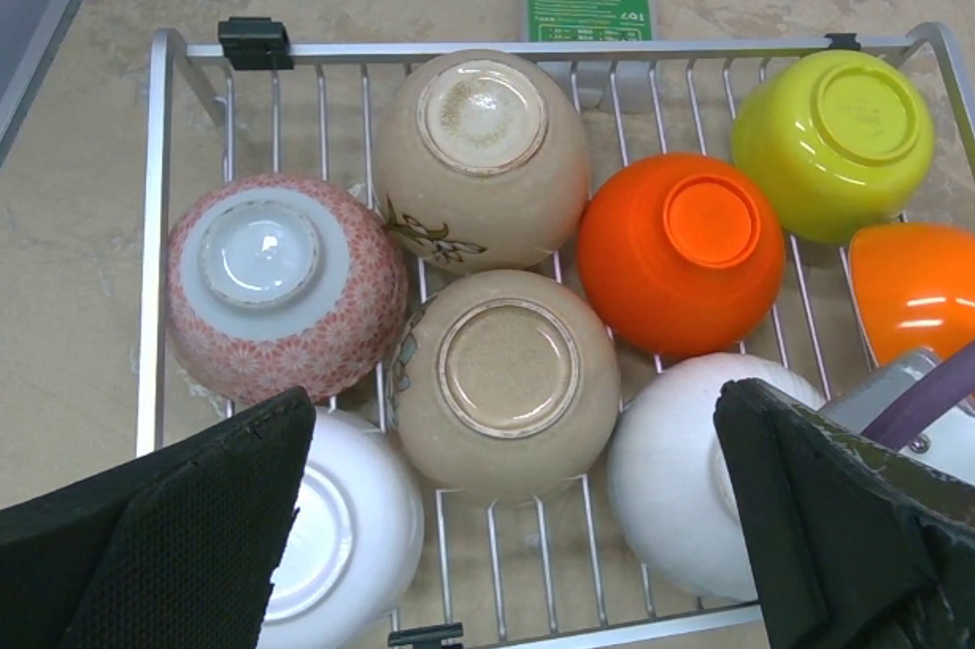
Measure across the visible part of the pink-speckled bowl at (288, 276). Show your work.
Physical span: about 9.8 cm
Edges: (169, 291), (405, 283)
Span in the image = sqrt((405 - 169)^2 + (291 - 283)^2) = 236 px
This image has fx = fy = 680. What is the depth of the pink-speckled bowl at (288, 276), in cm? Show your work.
Distance = focal length * physical span / span in the image = 680 * 9.8 / 236 = 28.2 cm
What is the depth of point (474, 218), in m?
0.308
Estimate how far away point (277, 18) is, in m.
0.425
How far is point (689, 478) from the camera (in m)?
0.285
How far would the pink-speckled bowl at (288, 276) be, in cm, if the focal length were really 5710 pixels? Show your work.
Distance = focal length * physical span / span in the image = 5710 * 9.8 / 236 = 237.1 cm
